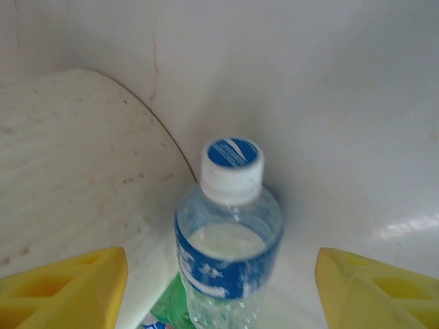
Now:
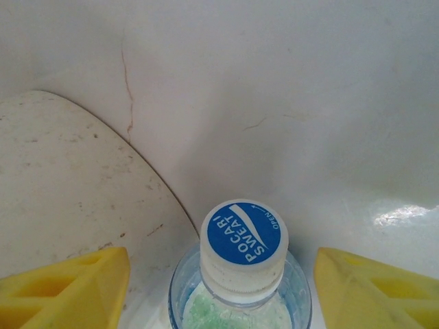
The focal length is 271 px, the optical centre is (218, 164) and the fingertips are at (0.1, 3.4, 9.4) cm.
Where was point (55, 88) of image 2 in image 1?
[96, 66]
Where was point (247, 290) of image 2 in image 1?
[234, 191]
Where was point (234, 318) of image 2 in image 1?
[224, 225]
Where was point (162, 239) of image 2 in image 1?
[170, 187]
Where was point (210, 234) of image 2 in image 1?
[209, 153]
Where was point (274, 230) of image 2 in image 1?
[254, 152]
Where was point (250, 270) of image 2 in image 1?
[235, 172]
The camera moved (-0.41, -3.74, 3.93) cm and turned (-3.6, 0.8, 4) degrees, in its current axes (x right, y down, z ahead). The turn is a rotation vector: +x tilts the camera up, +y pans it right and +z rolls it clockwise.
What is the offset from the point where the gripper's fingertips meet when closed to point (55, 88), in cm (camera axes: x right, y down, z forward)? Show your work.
In image 1: (96, 66)
Lens distortion: small
Without the rotation = (96, 66) rotated by (3.6, -0.8, -4) degrees = (81, 55)
Parallax in y = 55 - 88 = -33 px
Pixels from centre = 55 - 164 = -109 px
Depth = (focal length * move down - pixels from centre * move ahead) / parallax = (271 * (-3.74) - (-109) * 3.93) / (-33) = (-1013.54 - (-428.37)) / (-33) = -585.17 / (-33) = 17.7 cm
Right of the camera = (x - centre x) * depth / focal length = (55 - 218) * 17.7 / 271 = -10.6 cm
Down from the camera = (y - centre y) * depth / focal length = (88 - 164) * 17.7 / 271 = -5.0 cm
Offset = (right, down, depth) - fingertips = (-10.6, -5.0, 17.7) - (0.1, 3.4, 9.4) = (-10.7, -8.4, 8.3) cm
Between the fingers? no
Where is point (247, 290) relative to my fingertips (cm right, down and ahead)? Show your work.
In image 1: (234, 191)
Lens distortion: small
Without the rotation = (234, 191) rotated by (3.6, -0.8, -4) degrees = (231, 173)
Parallax in y = 173 - 290 = -117 px
Pixels from centre = 173 - 164 = 9 px
Depth = (focal length * move down - pixels from centre * move ahead) / parallax = (271 * (-3.74) - 9 * 3.93) / (-117) = (-1013.54 - 35.37) / (-117) = -1048.91 / (-117) = 9.0 cm
Right of the camera = (x - centre x) * depth / focal length = (247 - 218) * 9.0 / 271 = 1.0 cm
Down from the camera = (y - centre y) * depth / focal length = (290 - 164) * 9.0 / 271 = 4.2 cm
Offset = (right, down, depth) - fingertips = (1.0, 4.2, 9.0) - (0.1, 3.4, 9.4) = (0.9, 0.8, -0.4) cm
Between the fingers? yes
